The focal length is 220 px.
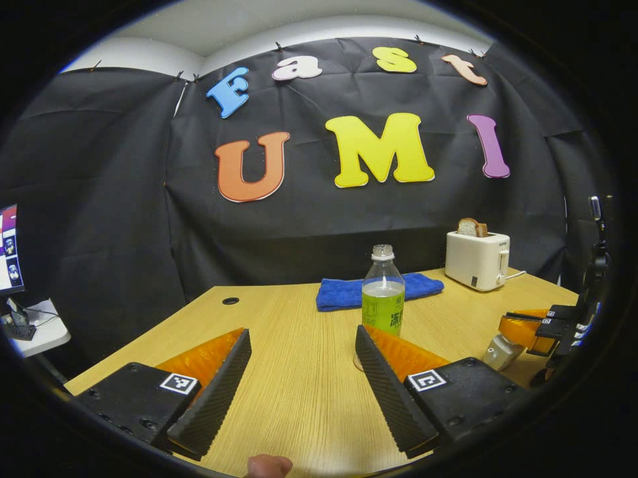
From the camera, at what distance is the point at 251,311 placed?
478 mm

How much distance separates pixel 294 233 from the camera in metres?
0.68

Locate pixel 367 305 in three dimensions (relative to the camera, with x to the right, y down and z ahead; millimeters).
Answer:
(64, 98, 261)

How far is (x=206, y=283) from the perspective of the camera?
0.72 metres

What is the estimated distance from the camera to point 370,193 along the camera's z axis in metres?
0.65

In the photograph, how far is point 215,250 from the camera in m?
0.71

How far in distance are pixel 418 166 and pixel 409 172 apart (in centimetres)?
4.5

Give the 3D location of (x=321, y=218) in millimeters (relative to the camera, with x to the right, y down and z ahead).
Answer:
(8, -75, 670)

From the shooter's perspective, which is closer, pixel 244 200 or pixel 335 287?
pixel 335 287

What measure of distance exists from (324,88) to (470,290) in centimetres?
93.5

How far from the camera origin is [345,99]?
63.2 cm

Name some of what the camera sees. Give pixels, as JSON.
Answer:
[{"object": "teapot lid", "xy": [499, 352]}, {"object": "monitor", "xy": [0, 247]}, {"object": "water bottle", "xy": [383, 299]}]

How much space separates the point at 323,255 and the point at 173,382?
63.7cm

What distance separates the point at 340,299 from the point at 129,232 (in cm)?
73.8

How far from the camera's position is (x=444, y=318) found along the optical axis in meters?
0.36

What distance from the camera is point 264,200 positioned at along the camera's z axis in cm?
68.3
